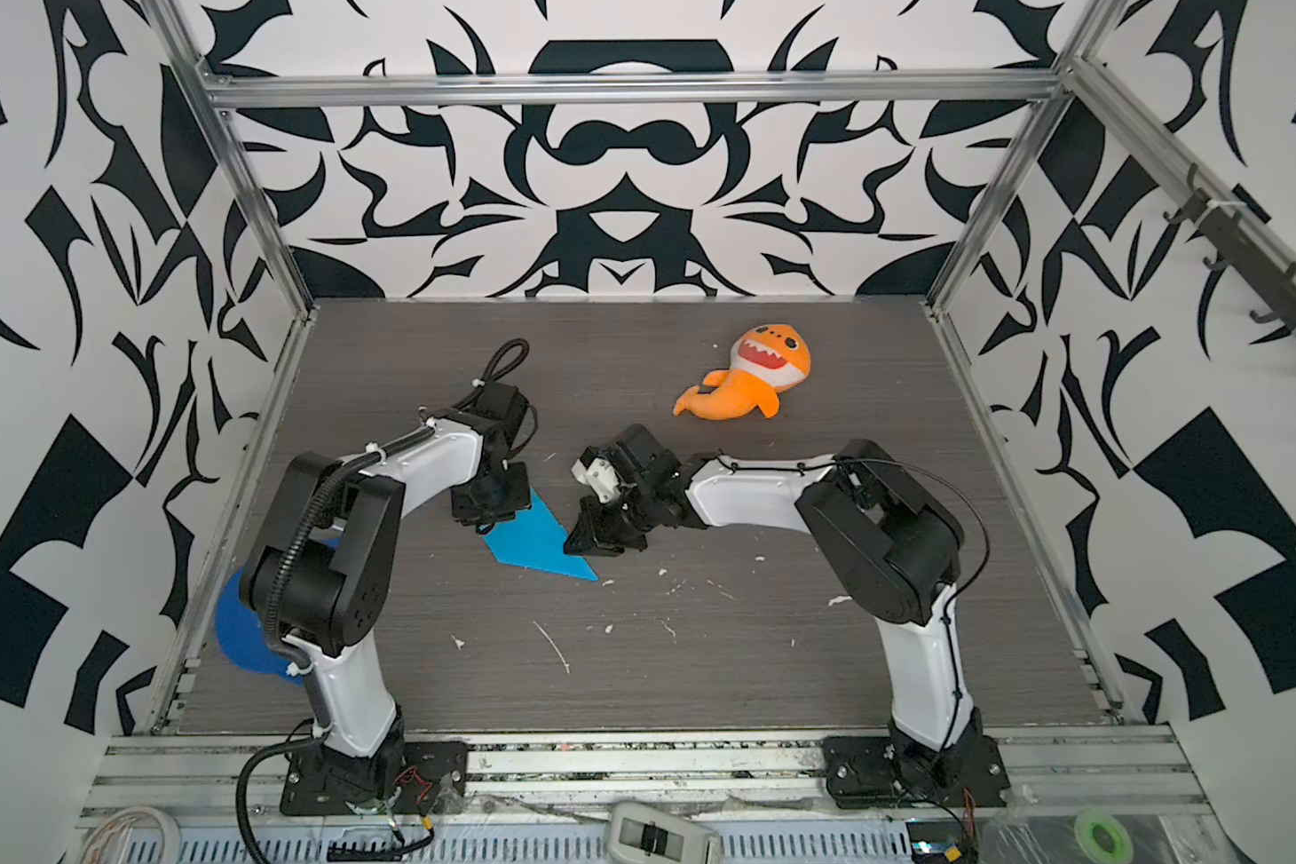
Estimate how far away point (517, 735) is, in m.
0.797
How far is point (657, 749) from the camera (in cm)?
78.3
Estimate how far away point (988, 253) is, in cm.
116.1
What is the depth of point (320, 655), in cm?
52.6
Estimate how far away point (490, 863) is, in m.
0.706
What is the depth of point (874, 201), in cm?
113.8
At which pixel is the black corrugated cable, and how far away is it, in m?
(255, 851), 0.685 m
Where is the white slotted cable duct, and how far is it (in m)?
(519, 850), 0.714 m
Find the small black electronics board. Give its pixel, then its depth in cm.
(944, 852), 71.7 cm
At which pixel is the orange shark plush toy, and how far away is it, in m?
(765, 360), 1.048 m
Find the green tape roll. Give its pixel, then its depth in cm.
(1121, 854), 70.5 cm
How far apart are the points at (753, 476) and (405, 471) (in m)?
0.326
